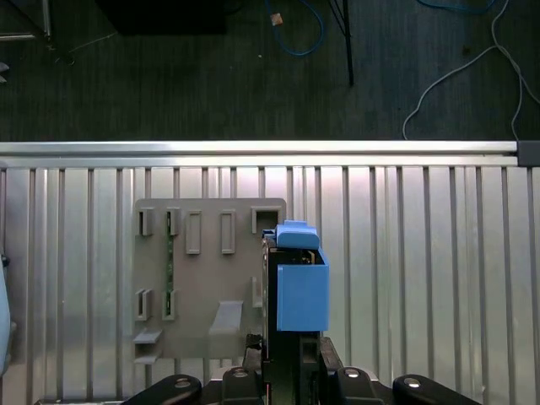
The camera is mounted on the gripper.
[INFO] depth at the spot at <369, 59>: 132.3cm
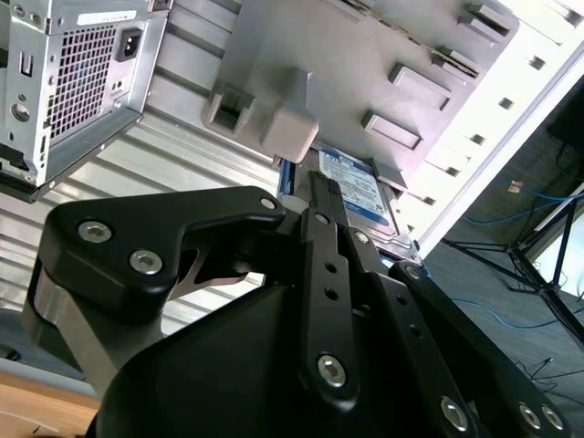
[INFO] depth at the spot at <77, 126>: 26.2cm
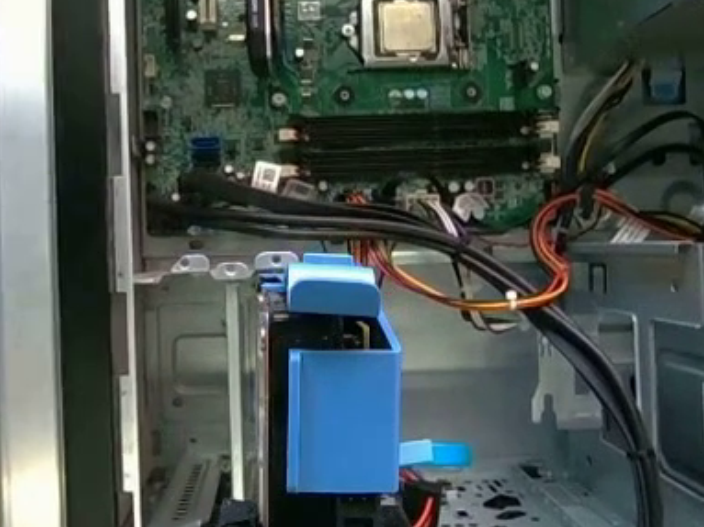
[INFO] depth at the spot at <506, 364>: 45.6cm
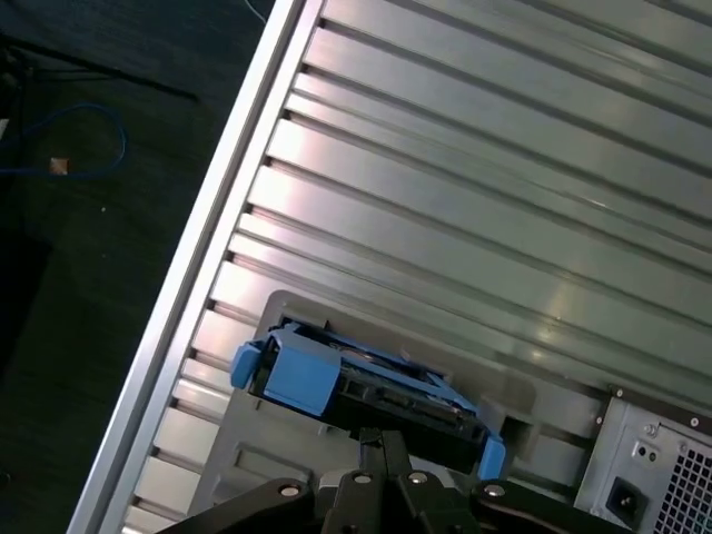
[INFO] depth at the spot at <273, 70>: 34.8cm
